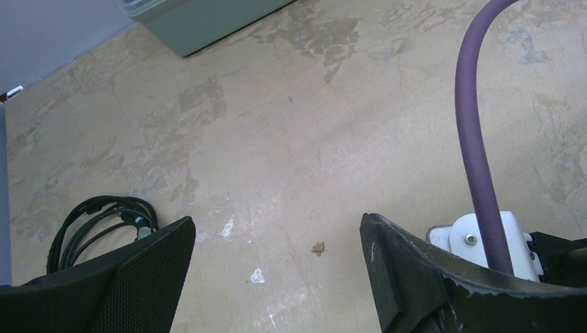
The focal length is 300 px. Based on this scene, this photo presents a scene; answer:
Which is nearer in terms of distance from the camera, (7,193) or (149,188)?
(149,188)

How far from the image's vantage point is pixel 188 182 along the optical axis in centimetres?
41.0

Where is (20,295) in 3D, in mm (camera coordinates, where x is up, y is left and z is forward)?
(-22, 49, 52)

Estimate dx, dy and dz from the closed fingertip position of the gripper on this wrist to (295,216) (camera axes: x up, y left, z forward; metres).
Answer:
(-0.034, -0.006, 0.209)

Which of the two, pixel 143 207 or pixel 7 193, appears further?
pixel 7 193

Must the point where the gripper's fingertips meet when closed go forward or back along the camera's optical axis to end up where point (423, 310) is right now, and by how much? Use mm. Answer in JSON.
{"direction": "back", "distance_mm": 65}

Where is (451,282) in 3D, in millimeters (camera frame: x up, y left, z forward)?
(-28, -38, 72)

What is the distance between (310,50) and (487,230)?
0.380m

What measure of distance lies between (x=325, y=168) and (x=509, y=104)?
225 mm

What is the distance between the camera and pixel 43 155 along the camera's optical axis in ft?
1.640

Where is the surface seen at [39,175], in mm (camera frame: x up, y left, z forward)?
(-13, 424, 485)

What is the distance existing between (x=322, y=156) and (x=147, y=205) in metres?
0.248

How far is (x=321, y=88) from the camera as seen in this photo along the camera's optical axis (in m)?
0.410

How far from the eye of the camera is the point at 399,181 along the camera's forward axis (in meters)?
0.343

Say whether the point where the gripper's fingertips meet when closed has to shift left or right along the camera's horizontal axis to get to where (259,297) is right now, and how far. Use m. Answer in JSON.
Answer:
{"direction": "left", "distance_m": 0.036}

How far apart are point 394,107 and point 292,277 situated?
24.0 centimetres

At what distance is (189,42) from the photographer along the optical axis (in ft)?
1.528

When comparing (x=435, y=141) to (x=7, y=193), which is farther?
(x=7, y=193)

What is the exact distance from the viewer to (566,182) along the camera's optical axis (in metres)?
0.302

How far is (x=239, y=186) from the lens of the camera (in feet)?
1.276

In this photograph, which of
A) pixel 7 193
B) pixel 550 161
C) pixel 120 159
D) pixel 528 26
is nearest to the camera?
pixel 550 161

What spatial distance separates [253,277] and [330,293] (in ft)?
0.295

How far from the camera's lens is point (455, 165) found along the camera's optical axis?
13.14 inches

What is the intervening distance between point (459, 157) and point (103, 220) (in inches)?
18.66

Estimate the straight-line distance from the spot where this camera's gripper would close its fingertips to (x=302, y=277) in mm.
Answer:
208

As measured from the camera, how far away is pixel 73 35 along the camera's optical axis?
1.832ft

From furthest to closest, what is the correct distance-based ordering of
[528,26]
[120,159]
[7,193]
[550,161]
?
[7,193]
[120,159]
[528,26]
[550,161]
